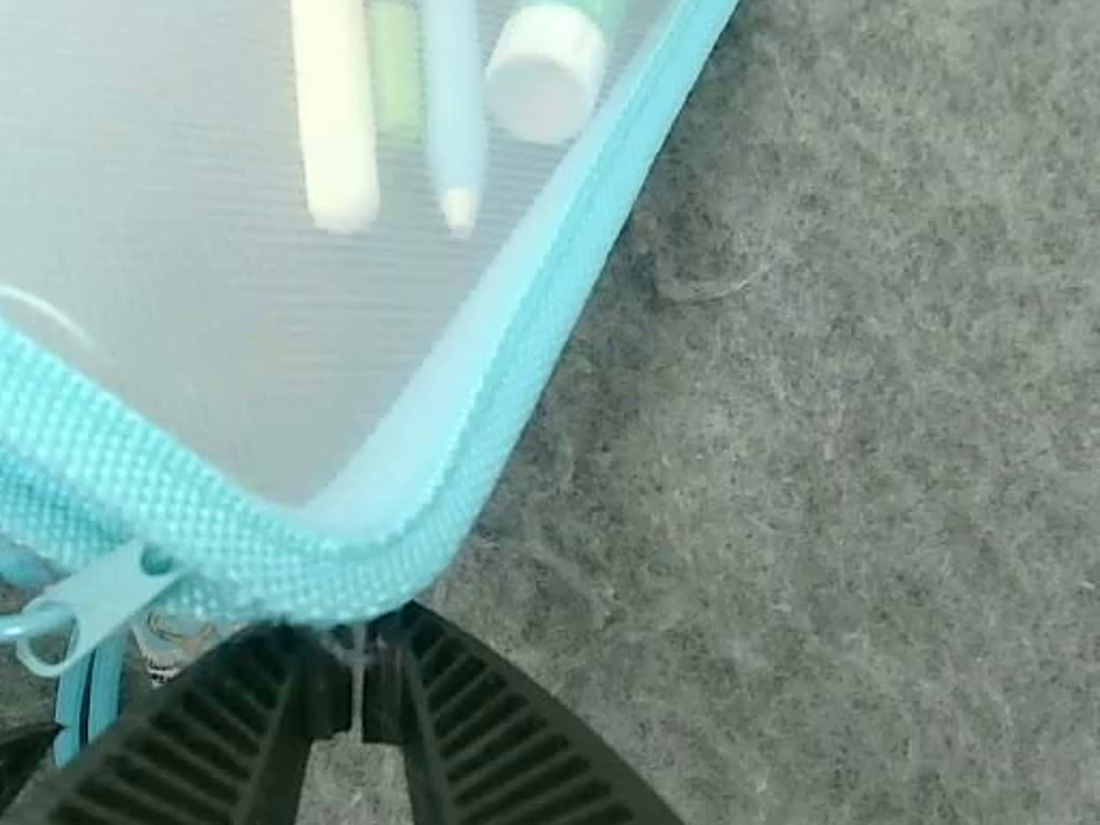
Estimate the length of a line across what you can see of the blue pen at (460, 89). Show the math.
Real span ≈ 1.1 cm
Edge pixels: (425, 91), (483, 88)
Span in the image = √((483 − 425)² + (91 − 88)²) = 58 px
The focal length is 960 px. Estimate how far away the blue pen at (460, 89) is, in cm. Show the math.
Depth = focal length × real span ÷ span in the image = 960 × 1.1 ÷ 58 = 18.2 cm
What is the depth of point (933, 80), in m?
0.23
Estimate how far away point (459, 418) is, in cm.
12.5
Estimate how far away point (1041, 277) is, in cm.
22.8
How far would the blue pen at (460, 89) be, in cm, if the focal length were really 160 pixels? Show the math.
Depth = focal length × real span ÷ span in the image = 160 × 1.1 ÷ 58 = 3.0 cm
